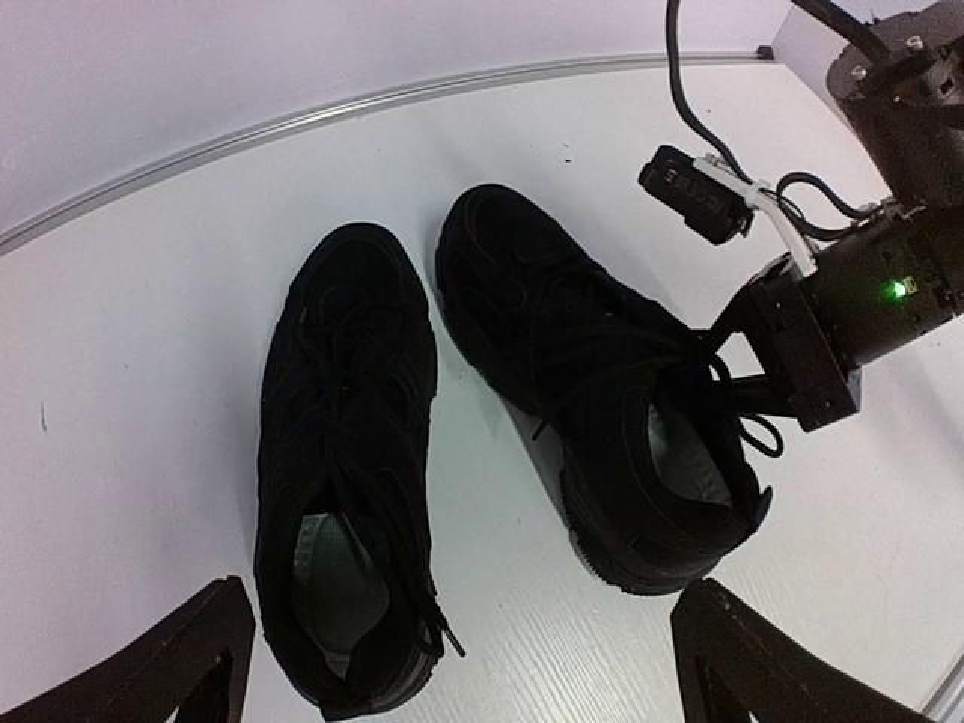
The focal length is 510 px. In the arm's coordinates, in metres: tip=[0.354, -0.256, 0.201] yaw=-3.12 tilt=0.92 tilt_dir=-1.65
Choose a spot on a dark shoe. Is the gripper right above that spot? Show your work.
Dark shoe: at (588, 354)
Going straight down, the gripper lands at: (436, 602)
Offset right in the image ≈ 0.077 m
Offset up in the image ≈ 0.119 m
Image right, in the arm's axes = (cos(yaw), sin(yaw)) = (cos(-3.12), sin(-3.12)) = (-1.000, -0.022)
Image up, in the arm's axes = (-sin(yaw), cos(yaw)) = (0.022, -1.000)
Move = offset right · image right + offset up · image up = 0.077 · (-1.000, -0.022) + 0.119 · (0.022, -1.000) = (-0.074, -0.121) m
Goal = tip + move = (0.354, -0.256) + (-0.074, -0.121) = (0.280, -0.377) m
Length of the move = √((-0.074)² + (-0.121)²) = 0.142 m
Lined up (within 0.02 m)? 0.142 ≥ 0.02, so no
